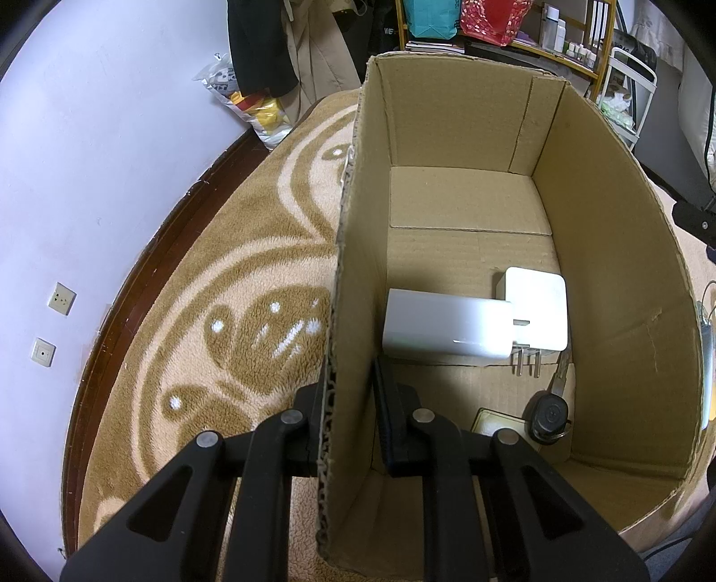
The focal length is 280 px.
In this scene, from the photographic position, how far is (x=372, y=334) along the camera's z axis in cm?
11.8

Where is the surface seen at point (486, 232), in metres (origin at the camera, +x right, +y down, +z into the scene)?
(0.099, -0.045, 0.185)

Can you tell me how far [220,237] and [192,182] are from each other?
83.4cm

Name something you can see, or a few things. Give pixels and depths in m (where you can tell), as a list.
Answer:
- wall (90,179)
- black car key (548,414): 0.120 m
- white charger brick (448,327): 0.117 m
- square white plug adapter (537,309): 0.132 m
- open cardboard box (358,215)

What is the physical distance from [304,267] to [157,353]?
16.0cm

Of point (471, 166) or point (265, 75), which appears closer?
point (471, 166)

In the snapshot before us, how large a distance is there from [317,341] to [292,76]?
88.7 centimetres

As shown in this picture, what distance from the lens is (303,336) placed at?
0.186 meters

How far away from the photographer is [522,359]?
0.143 meters

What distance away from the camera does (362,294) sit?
9.9 cm

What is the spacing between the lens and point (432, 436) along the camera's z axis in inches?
2.68

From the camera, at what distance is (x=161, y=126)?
60.8cm

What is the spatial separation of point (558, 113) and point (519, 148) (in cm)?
5.1

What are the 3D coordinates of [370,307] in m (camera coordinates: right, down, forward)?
(0.007, 0.006, 0.114)

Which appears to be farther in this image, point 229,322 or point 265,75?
point 265,75

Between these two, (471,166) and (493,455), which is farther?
(471,166)

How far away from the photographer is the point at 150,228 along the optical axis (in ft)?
2.478

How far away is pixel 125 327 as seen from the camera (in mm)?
743
